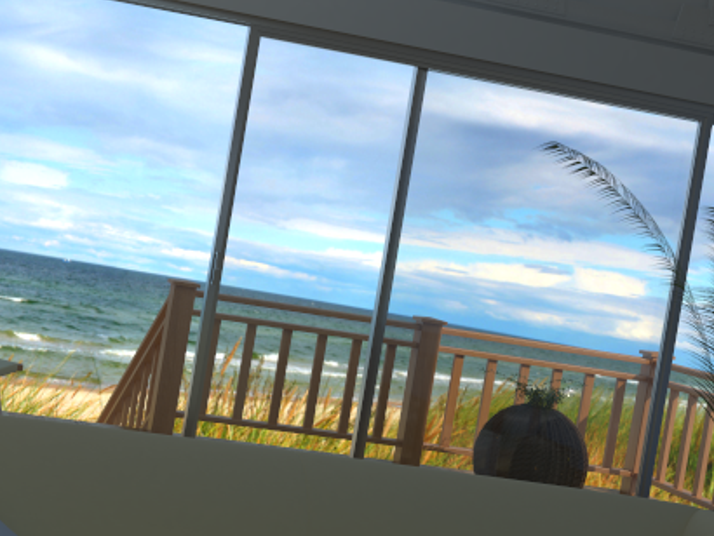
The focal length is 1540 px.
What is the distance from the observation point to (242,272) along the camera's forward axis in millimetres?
6155

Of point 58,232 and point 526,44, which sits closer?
point 526,44

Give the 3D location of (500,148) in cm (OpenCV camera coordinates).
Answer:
(59, -49, 645)

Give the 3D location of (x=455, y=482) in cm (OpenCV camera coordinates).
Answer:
(25, 54, 395)

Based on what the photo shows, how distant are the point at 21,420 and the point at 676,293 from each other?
377cm

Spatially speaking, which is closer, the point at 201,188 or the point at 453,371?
the point at 453,371

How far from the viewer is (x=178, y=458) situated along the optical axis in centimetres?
369

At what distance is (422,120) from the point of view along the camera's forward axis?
634 cm

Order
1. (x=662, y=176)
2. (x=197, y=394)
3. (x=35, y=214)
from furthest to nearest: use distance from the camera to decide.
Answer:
(x=35, y=214) → (x=662, y=176) → (x=197, y=394)

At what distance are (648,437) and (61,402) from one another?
6868mm

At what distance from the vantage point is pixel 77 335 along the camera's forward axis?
12.5 metres

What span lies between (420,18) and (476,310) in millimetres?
1228

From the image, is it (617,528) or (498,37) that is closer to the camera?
(617,528)

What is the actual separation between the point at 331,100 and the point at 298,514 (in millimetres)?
2810

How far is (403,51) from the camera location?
20.5 feet

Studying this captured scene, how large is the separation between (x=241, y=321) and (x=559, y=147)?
1.42 metres

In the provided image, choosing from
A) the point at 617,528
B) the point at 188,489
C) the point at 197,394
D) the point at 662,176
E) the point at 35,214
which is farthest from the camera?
the point at 35,214

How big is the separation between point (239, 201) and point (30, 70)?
666cm

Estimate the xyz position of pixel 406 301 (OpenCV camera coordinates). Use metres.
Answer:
(0.20, 0.14, 6.37)

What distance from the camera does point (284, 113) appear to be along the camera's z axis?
6.16m

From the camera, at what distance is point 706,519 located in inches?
161

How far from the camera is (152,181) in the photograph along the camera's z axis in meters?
12.6

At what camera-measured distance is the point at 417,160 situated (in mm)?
6343
